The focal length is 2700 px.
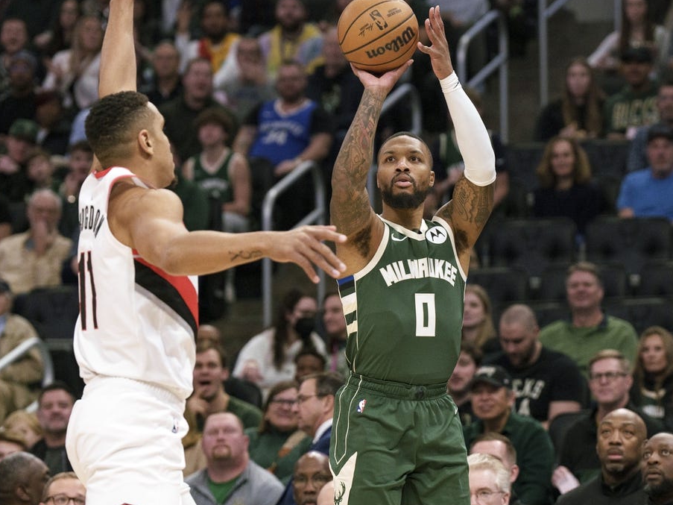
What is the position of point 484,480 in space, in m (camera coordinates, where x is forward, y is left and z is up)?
(13.25, -0.73, -1.12)

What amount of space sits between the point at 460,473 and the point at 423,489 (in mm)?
175

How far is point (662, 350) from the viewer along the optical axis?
1762 cm

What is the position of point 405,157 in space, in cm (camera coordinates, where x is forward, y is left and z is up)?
(1024, -26, 36)

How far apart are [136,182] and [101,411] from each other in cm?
77

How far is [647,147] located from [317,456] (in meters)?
8.83

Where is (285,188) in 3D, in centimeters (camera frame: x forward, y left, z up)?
(2315, 44, 55)

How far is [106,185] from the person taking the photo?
29.1 ft

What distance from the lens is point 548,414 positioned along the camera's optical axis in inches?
707

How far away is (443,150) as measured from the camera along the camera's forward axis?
76.9 feet

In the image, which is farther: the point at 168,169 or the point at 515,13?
the point at 515,13

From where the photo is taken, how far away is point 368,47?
1039cm

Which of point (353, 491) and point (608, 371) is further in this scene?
point (608, 371)

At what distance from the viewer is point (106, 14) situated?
1141 inches

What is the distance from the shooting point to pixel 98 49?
2853 centimetres

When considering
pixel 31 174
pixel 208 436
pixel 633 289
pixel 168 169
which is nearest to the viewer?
pixel 168 169

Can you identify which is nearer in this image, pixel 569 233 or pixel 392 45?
pixel 392 45

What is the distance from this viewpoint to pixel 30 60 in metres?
28.8

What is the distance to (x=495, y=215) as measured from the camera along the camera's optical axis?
907 inches

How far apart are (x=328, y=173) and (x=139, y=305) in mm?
15334

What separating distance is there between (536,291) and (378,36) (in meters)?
11.4

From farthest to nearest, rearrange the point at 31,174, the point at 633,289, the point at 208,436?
the point at 31,174 > the point at 633,289 > the point at 208,436

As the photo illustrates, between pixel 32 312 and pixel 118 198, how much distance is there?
546 inches
